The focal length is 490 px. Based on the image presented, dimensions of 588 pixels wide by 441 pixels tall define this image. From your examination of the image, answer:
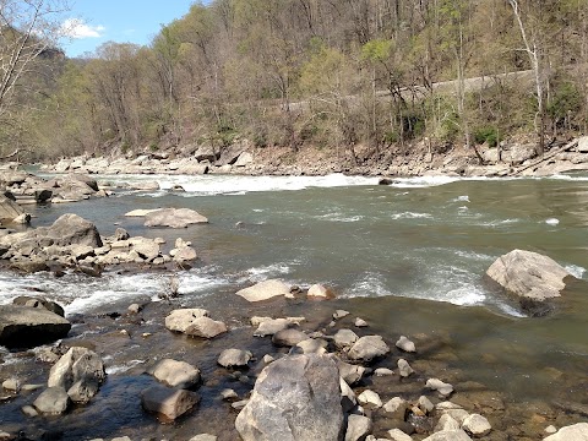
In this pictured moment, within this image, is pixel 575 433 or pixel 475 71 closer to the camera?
pixel 575 433

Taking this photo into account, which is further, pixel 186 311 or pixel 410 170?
pixel 410 170

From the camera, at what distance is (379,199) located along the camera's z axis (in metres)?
21.2

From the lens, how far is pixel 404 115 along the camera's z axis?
39.6 metres

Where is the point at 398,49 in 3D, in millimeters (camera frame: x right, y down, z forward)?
(9205, -15075, 44026)

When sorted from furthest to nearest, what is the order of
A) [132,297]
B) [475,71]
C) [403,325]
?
[475,71], [132,297], [403,325]

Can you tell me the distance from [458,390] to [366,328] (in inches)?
78.6

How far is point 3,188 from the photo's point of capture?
2287 centimetres

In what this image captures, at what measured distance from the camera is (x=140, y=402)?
17.3ft

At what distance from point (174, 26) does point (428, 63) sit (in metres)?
45.4

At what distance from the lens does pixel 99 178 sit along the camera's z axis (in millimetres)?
41602

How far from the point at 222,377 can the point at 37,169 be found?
64414 millimetres

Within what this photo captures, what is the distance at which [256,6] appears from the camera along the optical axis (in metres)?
67.0

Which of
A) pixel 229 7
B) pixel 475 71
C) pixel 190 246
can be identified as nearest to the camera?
pixel 190 246

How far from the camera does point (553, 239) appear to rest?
12473 mm

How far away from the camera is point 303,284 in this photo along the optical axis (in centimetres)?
972

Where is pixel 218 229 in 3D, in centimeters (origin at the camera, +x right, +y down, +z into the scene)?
(-245, 30, 1589)

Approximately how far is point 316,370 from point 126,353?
10.2ft

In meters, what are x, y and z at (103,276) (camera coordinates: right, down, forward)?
(-4.06, 1.19, 10.34)

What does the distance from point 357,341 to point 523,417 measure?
219 cm

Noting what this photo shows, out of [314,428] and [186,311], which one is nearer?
[314,428]

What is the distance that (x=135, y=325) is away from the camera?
7.54m

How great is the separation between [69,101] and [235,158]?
93.0 ft
